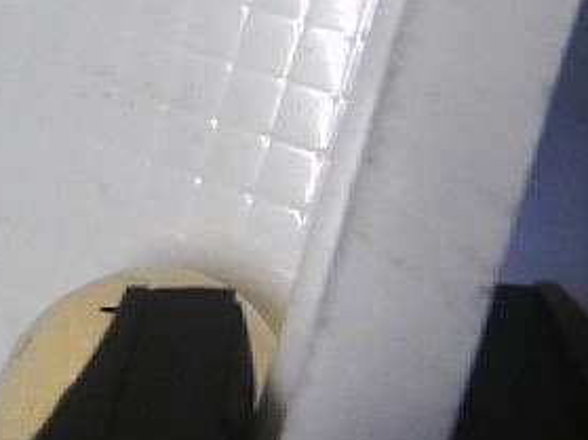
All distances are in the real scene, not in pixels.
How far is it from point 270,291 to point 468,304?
302 mm

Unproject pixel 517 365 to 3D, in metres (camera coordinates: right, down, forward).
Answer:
(0.021, 0.013, 0.098)

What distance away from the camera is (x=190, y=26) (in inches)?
12.53

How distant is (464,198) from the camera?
83 mm

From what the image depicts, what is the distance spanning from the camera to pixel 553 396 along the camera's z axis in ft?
0.31

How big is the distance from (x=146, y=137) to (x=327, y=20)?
6.7 cm

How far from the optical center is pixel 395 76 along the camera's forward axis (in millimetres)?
81

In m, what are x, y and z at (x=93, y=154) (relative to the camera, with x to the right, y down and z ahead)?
(-0.063, -0.021, 0.329)

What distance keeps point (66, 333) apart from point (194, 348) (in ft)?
0.85

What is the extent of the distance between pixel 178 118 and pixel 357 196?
0.24 meters

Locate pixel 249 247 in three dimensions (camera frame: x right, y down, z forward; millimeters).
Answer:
(-14, 9, 339)

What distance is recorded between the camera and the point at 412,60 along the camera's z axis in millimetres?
81

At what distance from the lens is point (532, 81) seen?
81 millimetres

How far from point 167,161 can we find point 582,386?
0.793 feet

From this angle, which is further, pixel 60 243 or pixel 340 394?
pixel 60 243

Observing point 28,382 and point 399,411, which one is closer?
point 399,411

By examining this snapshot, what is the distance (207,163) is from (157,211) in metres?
0.02

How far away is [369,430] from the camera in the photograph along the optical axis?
0.09 meters

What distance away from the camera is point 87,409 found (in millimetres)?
92

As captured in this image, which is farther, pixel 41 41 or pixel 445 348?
pixel 41 41

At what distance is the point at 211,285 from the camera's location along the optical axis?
369 mm
